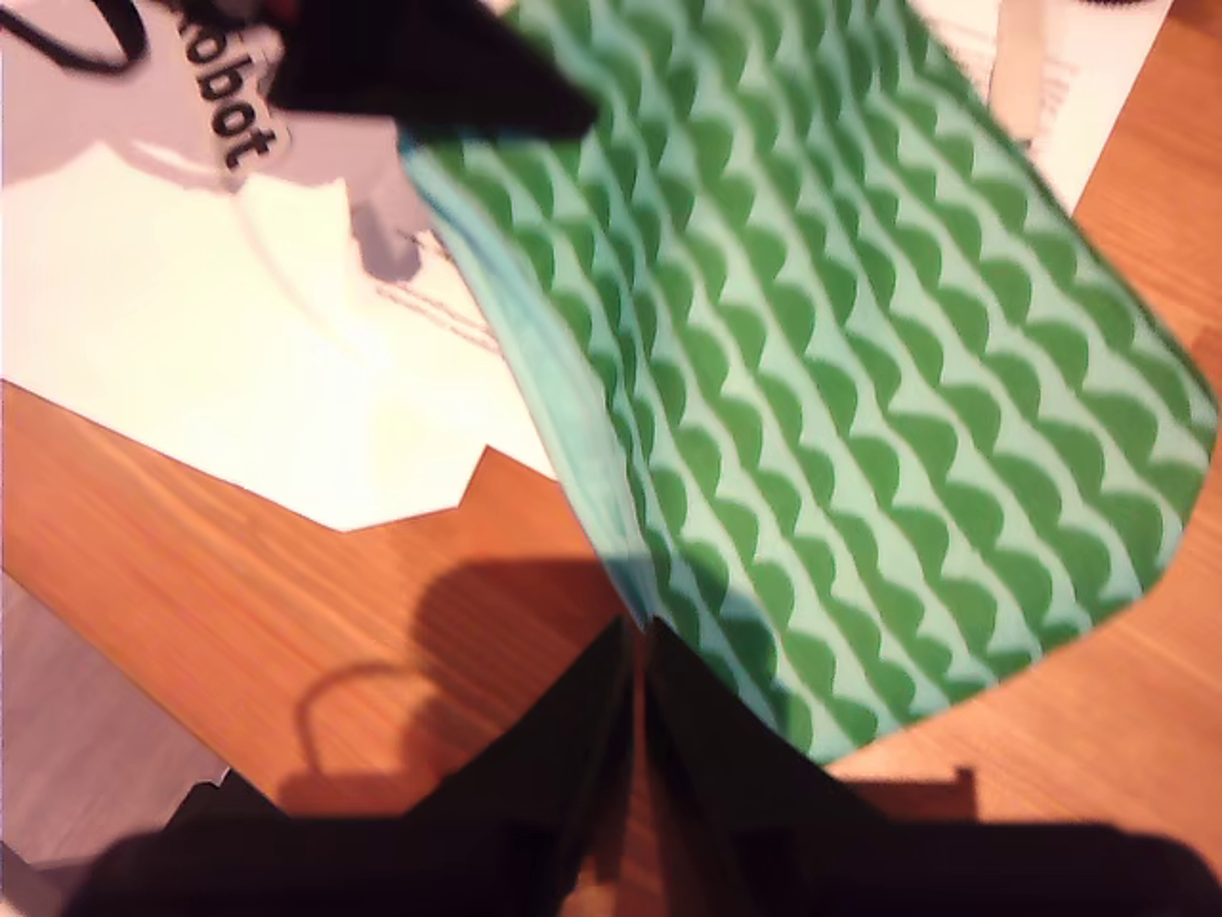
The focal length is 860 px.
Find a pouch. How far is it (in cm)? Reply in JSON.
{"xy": [821, 325], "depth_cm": 25.2}
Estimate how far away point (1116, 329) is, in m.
0.251
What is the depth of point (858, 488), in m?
0.242
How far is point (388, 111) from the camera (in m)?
0.226
